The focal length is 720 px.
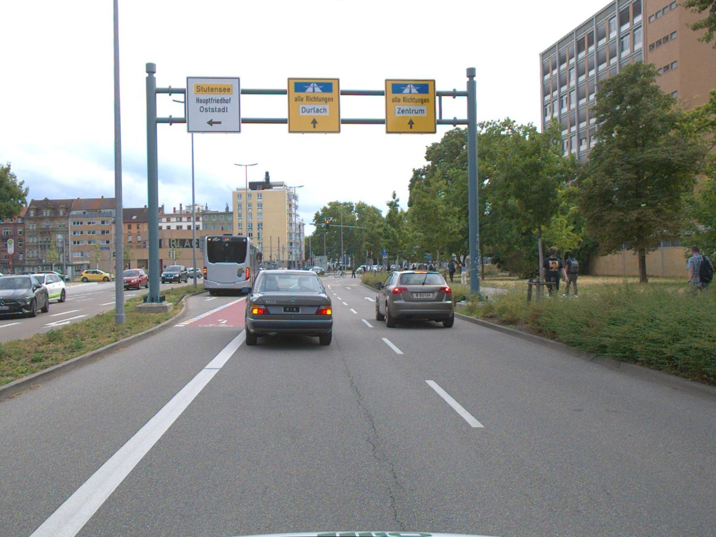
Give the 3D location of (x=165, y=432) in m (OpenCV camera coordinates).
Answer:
(-1.78, 1.44, 6.65)

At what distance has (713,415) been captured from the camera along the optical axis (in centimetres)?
746

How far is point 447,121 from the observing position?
24582 mm

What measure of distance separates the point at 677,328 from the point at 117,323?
1316 cm

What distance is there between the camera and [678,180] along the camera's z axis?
121 feet

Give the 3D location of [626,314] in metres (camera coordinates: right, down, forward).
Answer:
(4.19, 0.68, 11.42)

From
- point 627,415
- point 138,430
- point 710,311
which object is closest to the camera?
point 138,430

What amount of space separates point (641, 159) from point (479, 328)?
74.2ft

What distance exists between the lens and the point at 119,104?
18012 mm

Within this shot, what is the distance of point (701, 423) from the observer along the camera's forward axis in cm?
709

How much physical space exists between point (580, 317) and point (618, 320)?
1.17 m

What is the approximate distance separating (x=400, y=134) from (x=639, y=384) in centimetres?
1608

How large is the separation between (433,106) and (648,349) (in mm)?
15513

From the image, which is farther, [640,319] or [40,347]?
[40,347]

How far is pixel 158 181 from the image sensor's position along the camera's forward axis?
2320 cm

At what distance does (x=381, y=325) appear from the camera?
19.3 m

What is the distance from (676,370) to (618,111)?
32.9 metres

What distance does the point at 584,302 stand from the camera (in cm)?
1321

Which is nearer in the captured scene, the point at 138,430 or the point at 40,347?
the point at 138,430

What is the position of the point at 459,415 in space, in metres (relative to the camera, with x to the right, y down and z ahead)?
(1.05, 1.44, 7.49)

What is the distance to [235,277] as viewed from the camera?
39.4 meters

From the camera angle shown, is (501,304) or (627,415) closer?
(627,415)

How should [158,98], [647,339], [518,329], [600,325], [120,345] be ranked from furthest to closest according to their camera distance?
[158,98] → [518,329] → [120,345] → [600,325] → [647,339]
